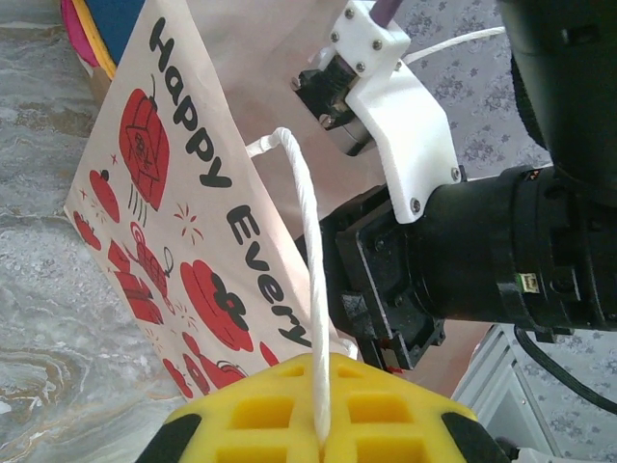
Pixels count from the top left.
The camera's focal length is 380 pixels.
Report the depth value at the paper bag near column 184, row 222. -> 17.3cm
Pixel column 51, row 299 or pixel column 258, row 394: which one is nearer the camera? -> pixel column 258, row 394
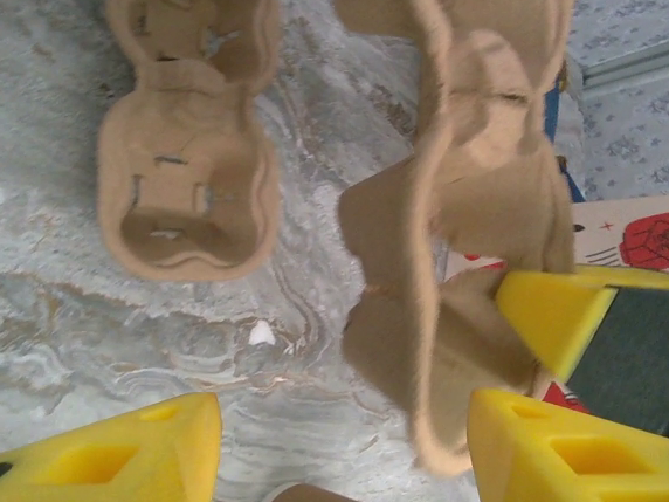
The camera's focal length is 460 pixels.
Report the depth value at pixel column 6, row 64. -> 23.5cm
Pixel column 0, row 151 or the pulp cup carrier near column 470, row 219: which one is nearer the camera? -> the pulp cup carrier near column 470, row 219
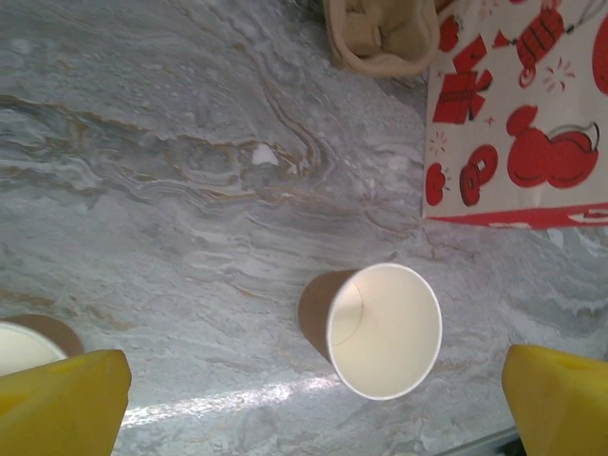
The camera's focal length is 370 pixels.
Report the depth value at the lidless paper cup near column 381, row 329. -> 30.1cm
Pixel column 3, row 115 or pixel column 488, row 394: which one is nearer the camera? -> pixel column 3, row 115
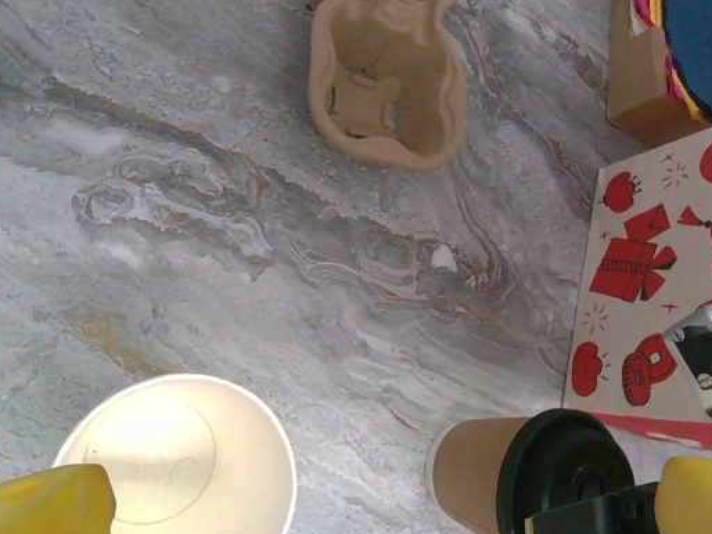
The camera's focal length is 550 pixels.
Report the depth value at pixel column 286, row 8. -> 35.1cm
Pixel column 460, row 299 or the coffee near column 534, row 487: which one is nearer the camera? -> the coffee near column 534, row 487
